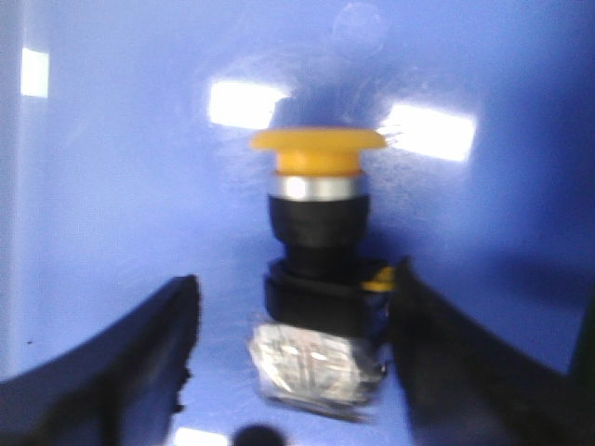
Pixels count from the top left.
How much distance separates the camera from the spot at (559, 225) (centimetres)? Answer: 13.7 cm.
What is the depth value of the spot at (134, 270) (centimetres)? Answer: 16.5 cm.
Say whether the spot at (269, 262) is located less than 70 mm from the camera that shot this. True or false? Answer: False.
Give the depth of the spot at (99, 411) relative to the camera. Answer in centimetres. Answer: 7.0 cm.
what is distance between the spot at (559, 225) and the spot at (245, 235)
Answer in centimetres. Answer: 9.9 cm.
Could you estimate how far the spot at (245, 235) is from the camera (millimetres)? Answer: 159 mm.
